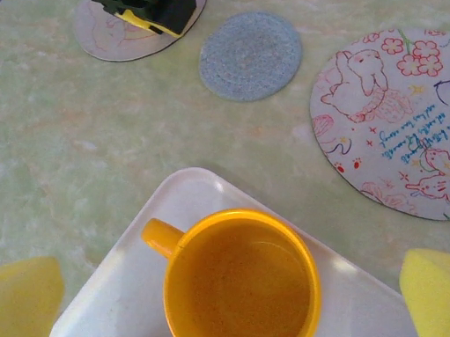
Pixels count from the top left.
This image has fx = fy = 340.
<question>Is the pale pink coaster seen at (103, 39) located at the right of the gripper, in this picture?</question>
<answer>No.</answer>
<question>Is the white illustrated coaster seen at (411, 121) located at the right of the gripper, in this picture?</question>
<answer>Yes.</answer>
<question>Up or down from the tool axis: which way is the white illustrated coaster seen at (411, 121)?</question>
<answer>Down.</answer>
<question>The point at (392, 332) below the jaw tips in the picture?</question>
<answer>Yes.</answer>
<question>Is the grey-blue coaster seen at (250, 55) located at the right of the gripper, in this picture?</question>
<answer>Yes.</answer>
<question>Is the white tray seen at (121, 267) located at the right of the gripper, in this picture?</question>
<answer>No.</answer>
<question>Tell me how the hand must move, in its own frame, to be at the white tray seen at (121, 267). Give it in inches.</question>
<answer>3.5 in left, 5.9 in down, 5.7 in forward.</answer>
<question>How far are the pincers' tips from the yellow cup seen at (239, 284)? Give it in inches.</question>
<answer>About 7.1 in.</answer>
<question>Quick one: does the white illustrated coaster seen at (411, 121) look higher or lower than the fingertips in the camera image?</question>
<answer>Higher.</answer>
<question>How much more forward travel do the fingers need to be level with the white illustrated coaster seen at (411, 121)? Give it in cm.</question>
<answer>About 19.6 cm.</answer>
